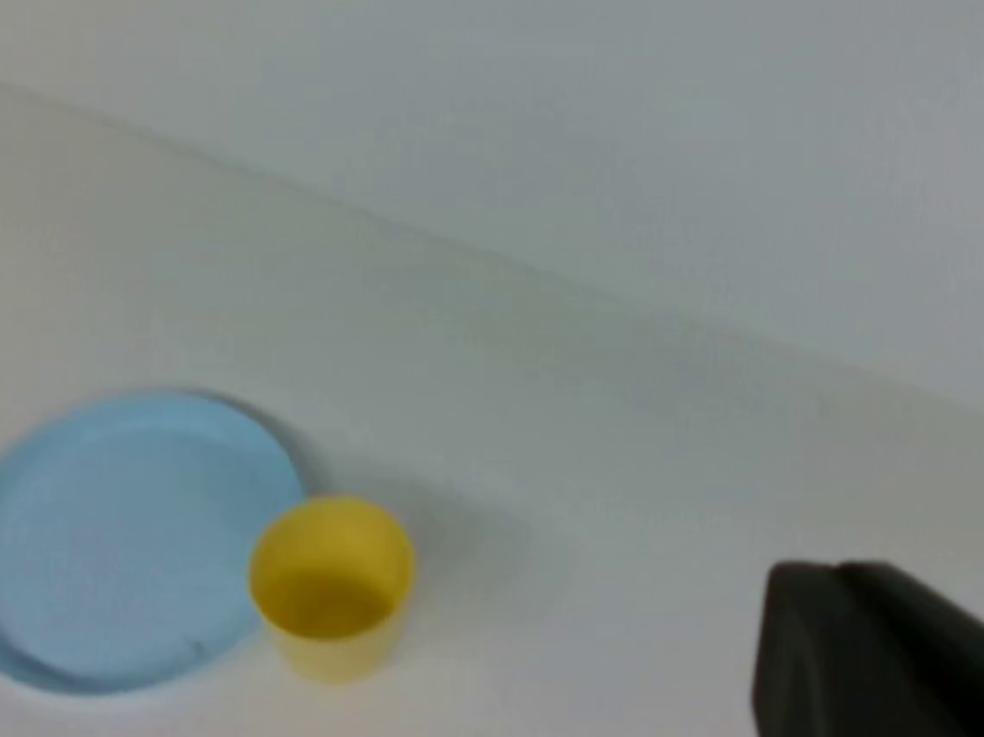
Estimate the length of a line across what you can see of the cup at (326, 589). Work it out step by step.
Physical span ≈ 8.9 cm
Edges: (305, 674), (351, 497)
Span in pixels = √((351 - 305)² + (674 - 497)²) = 183 px
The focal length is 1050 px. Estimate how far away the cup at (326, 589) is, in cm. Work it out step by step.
Depth = focal length × physical span / span in pixels = 1050 × 8.9 / 183 = 51.1 cm
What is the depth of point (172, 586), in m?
0.555
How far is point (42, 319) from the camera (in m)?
0.673
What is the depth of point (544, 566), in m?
0.574
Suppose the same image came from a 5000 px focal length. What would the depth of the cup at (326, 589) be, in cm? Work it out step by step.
Depth = focal length × physical span / span in pixels = 5000 × 8.9 / 183 = 243.2 cm
